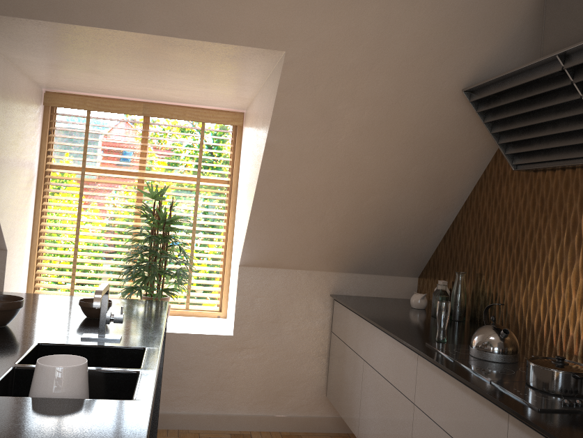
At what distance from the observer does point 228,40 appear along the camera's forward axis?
2717 mm

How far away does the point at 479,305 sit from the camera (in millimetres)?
3434

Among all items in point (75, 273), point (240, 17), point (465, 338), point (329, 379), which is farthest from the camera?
point (75, 273)

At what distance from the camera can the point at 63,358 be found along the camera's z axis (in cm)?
187

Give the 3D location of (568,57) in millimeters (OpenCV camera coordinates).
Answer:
(1009, -587, 2224)

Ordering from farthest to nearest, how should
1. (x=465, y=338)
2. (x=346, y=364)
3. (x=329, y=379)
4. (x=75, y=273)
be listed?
(x=75, y=273) → (x=329, y=379) → (x=346, y=364) → (x=465, y=338)

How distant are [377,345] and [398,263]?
105 cm

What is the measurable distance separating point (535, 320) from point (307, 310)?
1.67 metres

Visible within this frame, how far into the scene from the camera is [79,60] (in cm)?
332

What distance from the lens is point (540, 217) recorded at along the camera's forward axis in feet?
9.54

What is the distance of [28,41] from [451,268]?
2.69 meters

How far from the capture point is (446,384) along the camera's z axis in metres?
2.41

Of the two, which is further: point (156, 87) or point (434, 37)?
point (156, 87)

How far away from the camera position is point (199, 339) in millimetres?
4085

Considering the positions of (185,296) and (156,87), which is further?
(185,296)

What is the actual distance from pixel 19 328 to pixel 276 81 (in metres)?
1.58

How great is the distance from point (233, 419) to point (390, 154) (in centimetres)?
206

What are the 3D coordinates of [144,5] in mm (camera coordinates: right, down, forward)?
(-619, -898, 2558)

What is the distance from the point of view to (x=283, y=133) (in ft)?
10.4

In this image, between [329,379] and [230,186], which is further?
[230,186]

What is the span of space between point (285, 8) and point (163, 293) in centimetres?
262

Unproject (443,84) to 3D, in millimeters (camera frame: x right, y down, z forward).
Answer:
(737, -654, 2970)

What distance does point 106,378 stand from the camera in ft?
6.54
